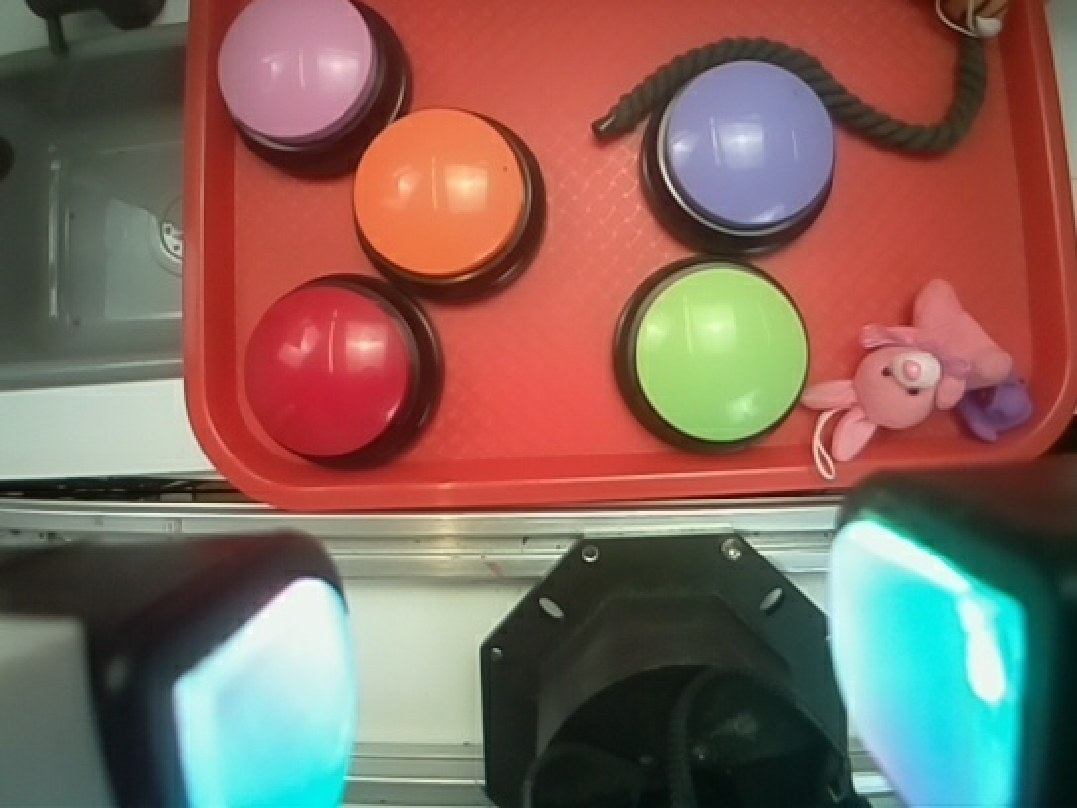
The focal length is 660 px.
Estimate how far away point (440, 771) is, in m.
0.282
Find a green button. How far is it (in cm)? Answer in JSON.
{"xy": [719, 341], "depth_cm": 26.9}
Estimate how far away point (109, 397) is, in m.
0.296
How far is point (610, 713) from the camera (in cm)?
19.9
